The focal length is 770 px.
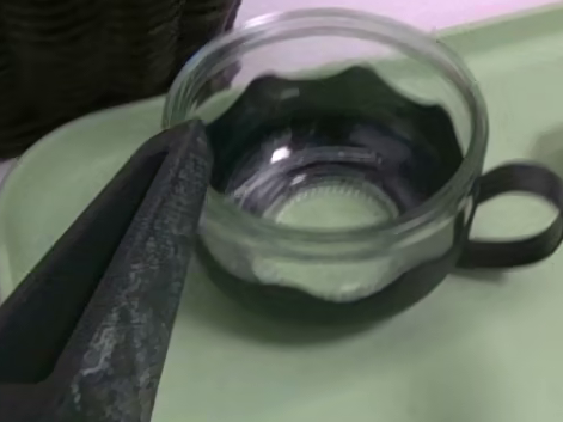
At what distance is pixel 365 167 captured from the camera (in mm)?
221

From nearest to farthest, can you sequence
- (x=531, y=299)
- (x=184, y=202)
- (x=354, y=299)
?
(x=184, y=202) → (x=354, y=299) → (x=531, y=299)

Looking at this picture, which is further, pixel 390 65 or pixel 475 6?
pixel 475 6

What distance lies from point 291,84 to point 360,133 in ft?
0.078

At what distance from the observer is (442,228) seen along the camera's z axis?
174 mm

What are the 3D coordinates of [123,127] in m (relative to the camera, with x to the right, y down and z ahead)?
(-0.045, -0.025, 0.241)

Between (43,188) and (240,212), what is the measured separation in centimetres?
8.3

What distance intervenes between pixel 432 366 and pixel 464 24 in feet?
0.430

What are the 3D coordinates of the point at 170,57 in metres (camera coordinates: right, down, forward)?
(-0.031, -0.045, 0.232)

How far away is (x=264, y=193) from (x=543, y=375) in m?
0.091

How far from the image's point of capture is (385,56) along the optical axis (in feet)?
0.656

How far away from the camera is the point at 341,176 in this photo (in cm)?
22.6

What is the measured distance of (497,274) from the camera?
0.686 feet

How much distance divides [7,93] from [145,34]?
40mm

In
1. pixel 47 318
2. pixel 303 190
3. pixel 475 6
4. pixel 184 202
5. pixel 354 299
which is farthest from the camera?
pixel 475 6

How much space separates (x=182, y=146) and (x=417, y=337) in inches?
4.19

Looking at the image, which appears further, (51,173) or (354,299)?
(51,173)

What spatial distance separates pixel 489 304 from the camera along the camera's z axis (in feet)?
0.667

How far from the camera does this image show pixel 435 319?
7.95 inches

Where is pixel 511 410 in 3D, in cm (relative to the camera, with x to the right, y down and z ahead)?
(5.6, 4.9, 18.4)

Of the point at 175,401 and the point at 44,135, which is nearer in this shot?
the point at 175,401

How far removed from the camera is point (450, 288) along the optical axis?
20.8 centimetres

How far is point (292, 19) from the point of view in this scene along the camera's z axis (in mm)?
202
